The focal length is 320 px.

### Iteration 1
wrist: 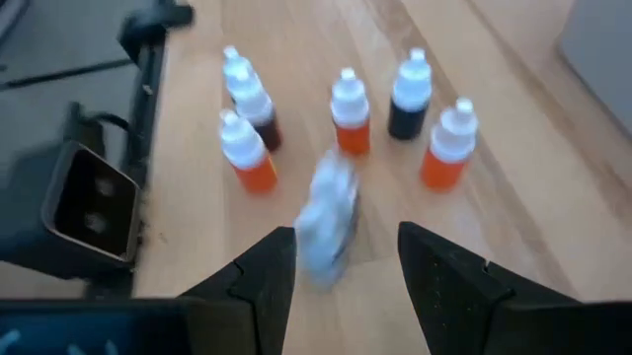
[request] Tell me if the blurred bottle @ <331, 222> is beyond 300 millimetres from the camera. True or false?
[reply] false

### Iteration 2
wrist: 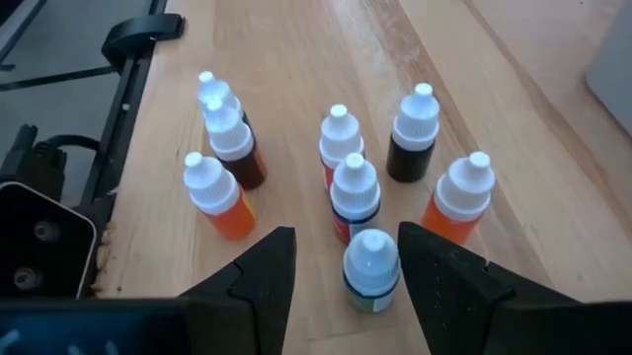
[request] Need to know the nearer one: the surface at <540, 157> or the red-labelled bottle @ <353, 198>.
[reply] Pretty sure it's the red-labelled bottle @ <353, 198>.
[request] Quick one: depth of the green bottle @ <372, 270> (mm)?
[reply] About 100 millimetres.

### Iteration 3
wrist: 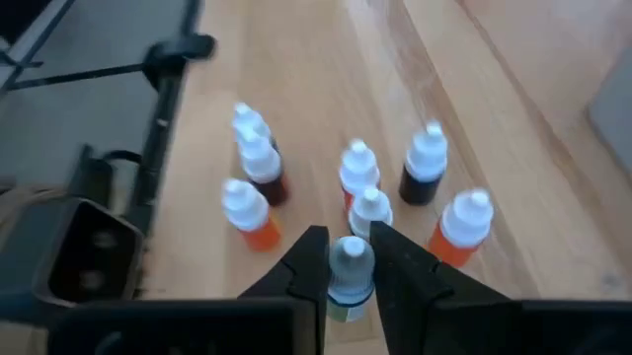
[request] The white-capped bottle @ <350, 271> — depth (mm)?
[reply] It's about 90 millimetres away.
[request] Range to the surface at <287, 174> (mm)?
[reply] Roughly 186 millimetres.
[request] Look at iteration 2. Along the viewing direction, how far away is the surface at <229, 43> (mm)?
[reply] 227 millimetres.
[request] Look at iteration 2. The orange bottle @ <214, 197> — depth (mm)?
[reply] It's roughly 117 millimetres from the lens.

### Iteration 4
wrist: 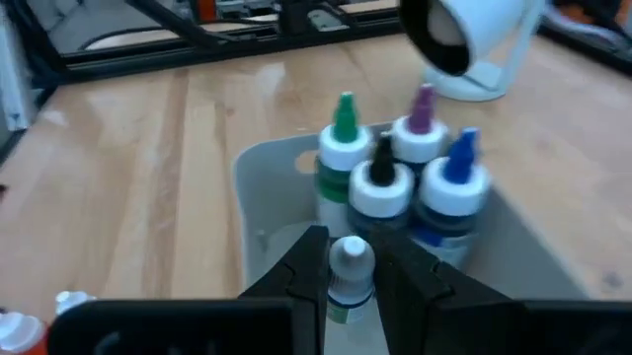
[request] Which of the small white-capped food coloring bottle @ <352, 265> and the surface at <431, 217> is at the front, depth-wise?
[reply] The small white-capped food coloring bottle @ <352, 265> sits closer.
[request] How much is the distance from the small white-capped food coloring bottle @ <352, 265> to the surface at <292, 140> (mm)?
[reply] The distance is about 123 millimetres.
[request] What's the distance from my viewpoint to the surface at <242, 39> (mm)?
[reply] 482 millimetres or so.
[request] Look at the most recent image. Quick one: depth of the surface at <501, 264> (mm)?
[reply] Somewhere near 166 millimetres.

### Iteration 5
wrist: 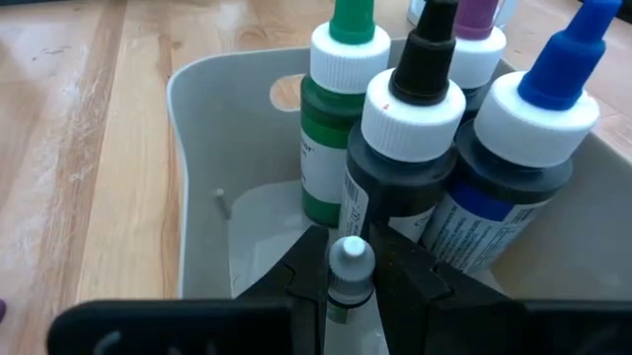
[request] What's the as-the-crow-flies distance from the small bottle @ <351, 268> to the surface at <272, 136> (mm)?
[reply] It comes to 102 millimetres.
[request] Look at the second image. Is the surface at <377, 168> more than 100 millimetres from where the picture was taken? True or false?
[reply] true
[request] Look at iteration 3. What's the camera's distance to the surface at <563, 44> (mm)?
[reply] Roughly 218 millimetres from the viewpoint.
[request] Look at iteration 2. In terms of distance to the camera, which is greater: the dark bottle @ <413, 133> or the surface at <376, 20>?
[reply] The more distant is the surface at <376, 20>.
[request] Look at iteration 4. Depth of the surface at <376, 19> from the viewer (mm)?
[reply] Somewhere near 532 millimetres.
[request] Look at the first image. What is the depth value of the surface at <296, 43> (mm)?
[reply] 229 millimetres.
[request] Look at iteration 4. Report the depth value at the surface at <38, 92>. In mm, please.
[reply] I'd say 419 millimetres.
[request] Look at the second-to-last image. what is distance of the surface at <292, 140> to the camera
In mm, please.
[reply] 201 millimetres, roughly.
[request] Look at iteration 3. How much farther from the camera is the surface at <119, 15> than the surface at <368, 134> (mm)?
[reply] 1824 millimetres farther.
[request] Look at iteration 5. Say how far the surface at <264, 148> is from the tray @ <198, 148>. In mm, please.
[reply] Approximately 40 millimetres.
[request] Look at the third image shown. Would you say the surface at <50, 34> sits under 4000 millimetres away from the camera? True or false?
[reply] true
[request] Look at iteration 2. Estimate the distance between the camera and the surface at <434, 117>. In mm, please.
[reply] Close to 119 millimetres.
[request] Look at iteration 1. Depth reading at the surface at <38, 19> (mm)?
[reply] I'd estimate 1985 millimetres.
